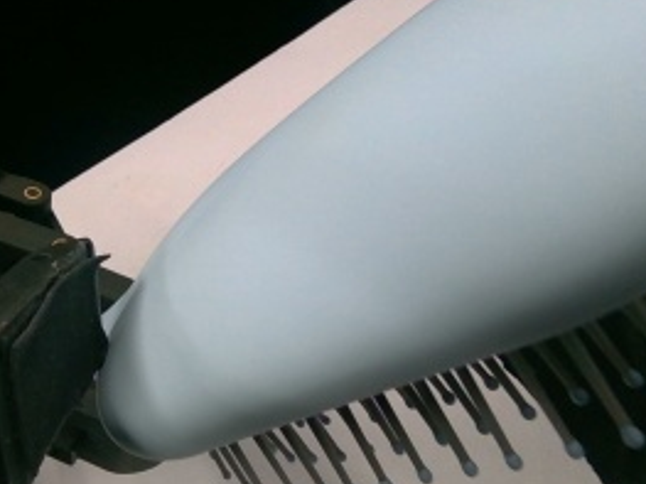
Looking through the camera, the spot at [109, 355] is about 83 mm away.
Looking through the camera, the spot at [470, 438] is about 174 mm away.
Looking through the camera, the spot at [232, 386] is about 72 mm away.
